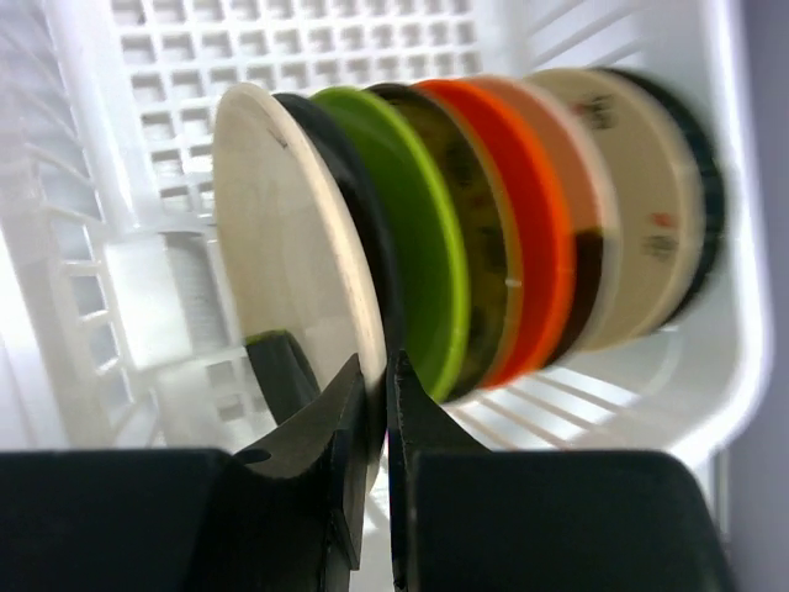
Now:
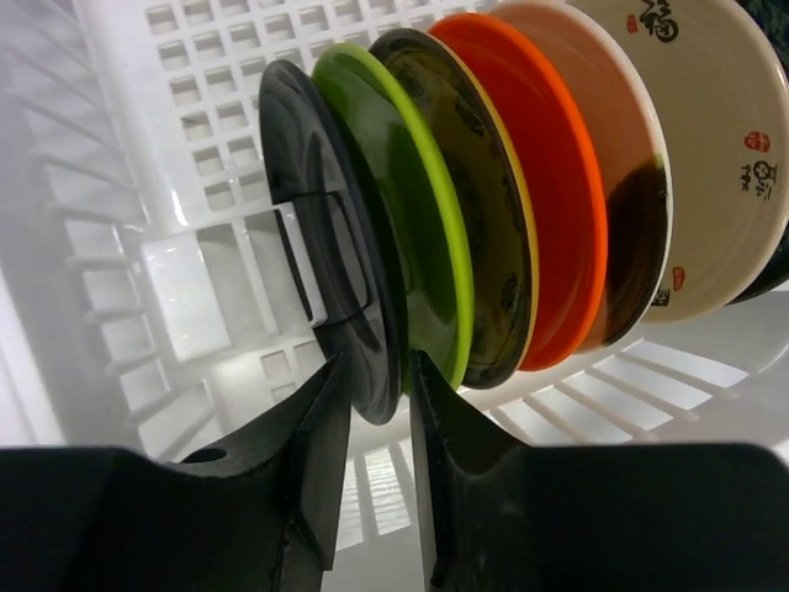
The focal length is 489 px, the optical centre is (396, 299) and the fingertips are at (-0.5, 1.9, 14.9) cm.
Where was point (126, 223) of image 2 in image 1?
[89, 222]
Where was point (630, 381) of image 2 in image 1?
[546, 399]
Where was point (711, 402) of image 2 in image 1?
[615, 418]
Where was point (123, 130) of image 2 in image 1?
[80, 120]
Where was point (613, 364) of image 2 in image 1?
[531, 385]
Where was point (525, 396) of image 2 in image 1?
[456, 410]
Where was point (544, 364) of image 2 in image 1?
[498, 383]
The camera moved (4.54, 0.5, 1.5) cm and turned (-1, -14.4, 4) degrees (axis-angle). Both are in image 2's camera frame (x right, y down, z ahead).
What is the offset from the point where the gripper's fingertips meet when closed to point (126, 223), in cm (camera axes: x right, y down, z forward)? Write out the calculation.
In image 1: (89, 222)
Lens distortion: small
Corrected for the turn = (89, 222) rotated by (1, 14.4, -4) degrees = (235, 238)
Shift in x = 235 - 126 = 109 px
Pixels from centre = 235 - 396 = -161 px
Depth = (focal length * move right - pixels from centre * move ahead) / shift = (489 * 4.54 - (-161) * 1.5) / 109 = (2220.06 - (-241.5)) / 109 = 2461.56 / 109 = 22.6 cm
Right of the camera = (x - centre x) * depth / focal length = (126 - 396) * 22.6 / 489 = -12.5 cm
Down from the camera = (y - centre y) * depth / focal length = (223 - 299) * 22.6 / 489 = -3.5 cm
Offset = (right, down, depth) - fingertips = (-12.5, -3.5, 22.6) - (-0.5, 1.9, 14.9) = (-12.0, -5.4, 7.7) cm
Between the fingers? no
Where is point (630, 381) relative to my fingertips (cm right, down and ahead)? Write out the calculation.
In image 1: (546, 399)
Lens distortion: small
Corrected for the turn = (546, 399) rotated by (1, 14.4, -4) degrees = (702, 385)
Shift in x = 702 - 630 = 72 px
Pixels from centre = 702 - 396 = 306 px
Depth = (focal length * move right - pixels from centre * move ahead) / shift = (489 * 4.54 - 306 * 1.5) / 72 = (2220.06 - 459) / 72 = 1761.06 / 72 = 24.5 cm
Right of the camera = (x - centre x) * depth / focal length = (630 - 396) * 24.5 / 489 = 11.7 cm
Down from the camera = (y - centre y) * depth / focal length = (381 - 299) * 24.5 / 489 = 4.1 cm
Offset = (right, down, depth) - fingertips = (11.7, 4.1, 24.5) - (-0.5, 1.9, 14.9) = (12.2, 2.2, 9.6) cm
Between the fingers? no
